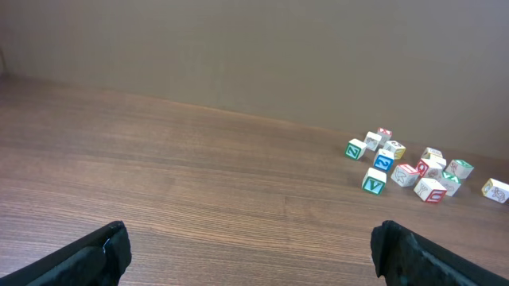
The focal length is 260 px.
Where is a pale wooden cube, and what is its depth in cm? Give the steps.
Location: (430, 191)
Edges: (423, 200), (436, 181)
Size in pixels = √((436 − 423)² + (200 − 181)²) = 23 px
Physical size ≈ 4.0 cm
Depth = focal length × physical size ÷ size in pixels = 260 × 4.0 ÷ 23 = 45.2 cm
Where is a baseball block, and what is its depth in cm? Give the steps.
Location: (375, 178)
Edges: (370, 191), (378, 170)
Size in pixels = √((378 − 370)² + (191 − 170)²) = 22 px
Physical size ≈ 3.9 cm
Depth = focal length × physical size ÷ size in pixels = 260 × 3.9 ÷ 22 = 46.1 cm
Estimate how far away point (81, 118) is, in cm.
47.3
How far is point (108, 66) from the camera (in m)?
0.582
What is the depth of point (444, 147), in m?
0.674
